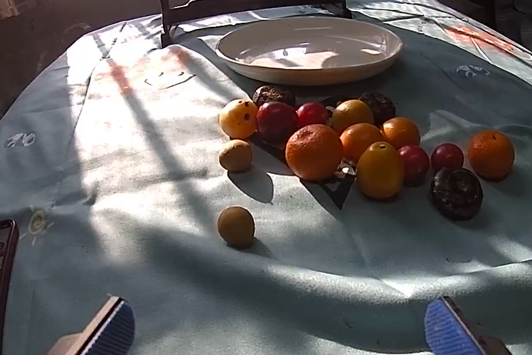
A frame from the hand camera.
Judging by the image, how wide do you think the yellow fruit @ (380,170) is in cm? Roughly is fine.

4

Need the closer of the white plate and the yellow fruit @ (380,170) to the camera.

yellow fruit

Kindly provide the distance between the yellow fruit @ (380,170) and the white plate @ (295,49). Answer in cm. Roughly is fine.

32

